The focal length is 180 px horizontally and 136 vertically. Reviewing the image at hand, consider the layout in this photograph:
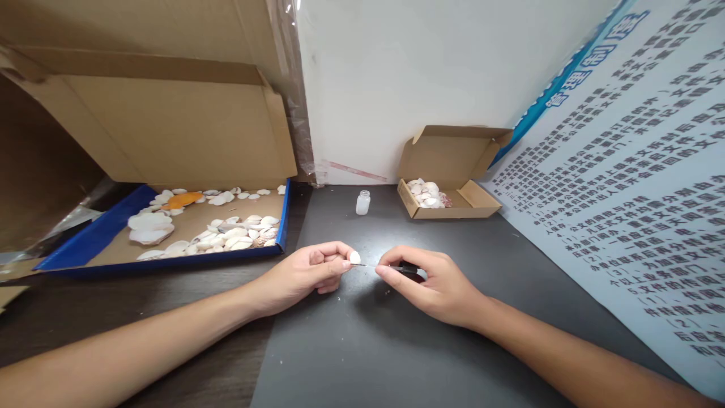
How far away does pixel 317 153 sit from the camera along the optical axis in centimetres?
35.7

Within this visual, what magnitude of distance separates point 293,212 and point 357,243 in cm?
15.0

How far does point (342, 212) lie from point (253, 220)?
0.159 metres

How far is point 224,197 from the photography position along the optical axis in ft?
1.162

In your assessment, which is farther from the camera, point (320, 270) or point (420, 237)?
point (420, 237)

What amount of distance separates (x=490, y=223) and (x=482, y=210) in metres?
0.043

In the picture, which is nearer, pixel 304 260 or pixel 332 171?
pixel 304 260

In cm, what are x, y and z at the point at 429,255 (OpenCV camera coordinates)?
(7.4, 7.2, 18.2)

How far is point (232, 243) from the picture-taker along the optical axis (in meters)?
0.249

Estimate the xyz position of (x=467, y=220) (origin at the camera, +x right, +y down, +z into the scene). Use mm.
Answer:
(230, 50, 371)

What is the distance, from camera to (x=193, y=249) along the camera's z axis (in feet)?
0.838

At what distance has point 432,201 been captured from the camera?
1.050ft

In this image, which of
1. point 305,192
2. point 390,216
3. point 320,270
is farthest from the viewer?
point 305,192

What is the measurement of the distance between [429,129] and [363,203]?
0.666 ft

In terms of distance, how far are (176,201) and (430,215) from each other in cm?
48.8

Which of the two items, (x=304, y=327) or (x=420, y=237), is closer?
(x=304, y=327)

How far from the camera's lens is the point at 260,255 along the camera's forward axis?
10.35 inches

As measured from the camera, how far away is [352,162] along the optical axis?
0.380 m

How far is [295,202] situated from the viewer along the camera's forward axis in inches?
14.78

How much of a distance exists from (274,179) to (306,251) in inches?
9.97

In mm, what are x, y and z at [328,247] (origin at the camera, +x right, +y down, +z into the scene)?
(-35, 73, 216)

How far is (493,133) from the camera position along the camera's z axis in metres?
0.323

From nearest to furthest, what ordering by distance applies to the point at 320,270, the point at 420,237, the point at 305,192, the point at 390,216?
1. the point at 320,270
2. the point at 420,237
3. the point at 390,216
4. the point at 305,192
